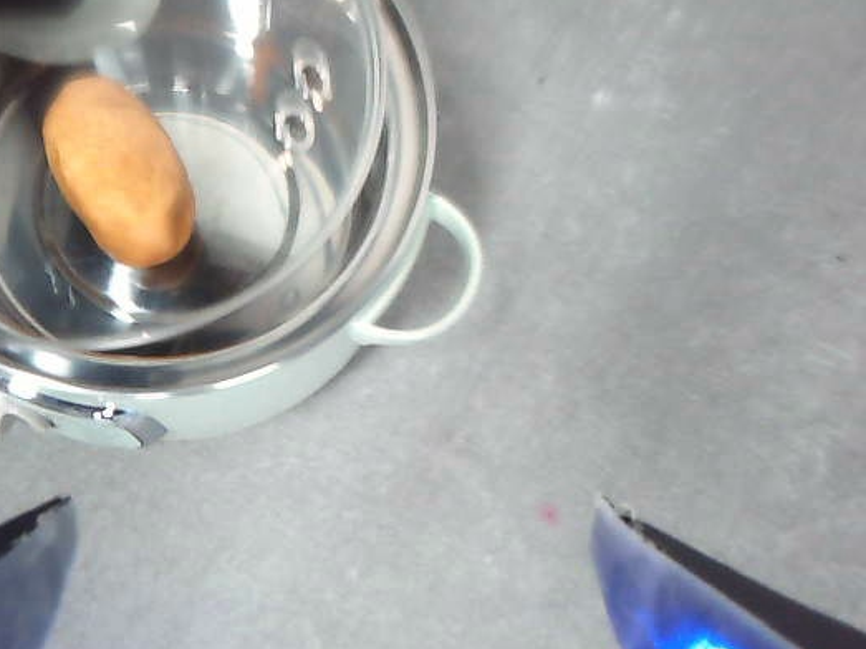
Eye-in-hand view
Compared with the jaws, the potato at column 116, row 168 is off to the left.
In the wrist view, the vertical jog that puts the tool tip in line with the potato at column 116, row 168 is 3.8 cm up.
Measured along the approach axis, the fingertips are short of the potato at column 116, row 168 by 21.9 cm.
